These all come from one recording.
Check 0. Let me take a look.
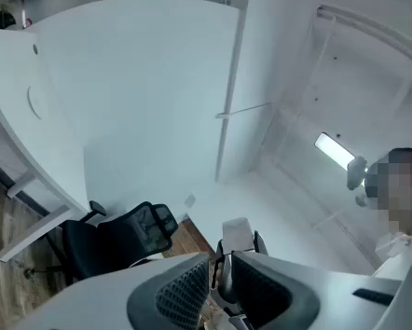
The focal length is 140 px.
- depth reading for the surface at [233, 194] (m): 2.50
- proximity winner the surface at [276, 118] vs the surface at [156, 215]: surface at [156, 215]
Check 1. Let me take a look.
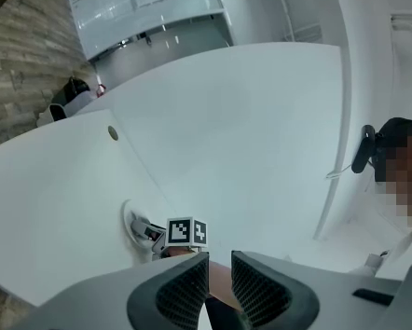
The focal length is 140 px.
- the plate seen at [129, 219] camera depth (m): 0.37
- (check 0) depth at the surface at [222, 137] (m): 1.78
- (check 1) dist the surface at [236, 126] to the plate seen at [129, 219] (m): 0.60
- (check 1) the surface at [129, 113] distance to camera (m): 0.56
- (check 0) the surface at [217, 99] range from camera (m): 1.39
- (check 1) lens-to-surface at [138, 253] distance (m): 0.33
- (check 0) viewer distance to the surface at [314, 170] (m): 1.91
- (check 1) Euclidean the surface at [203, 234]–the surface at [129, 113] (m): 0.55
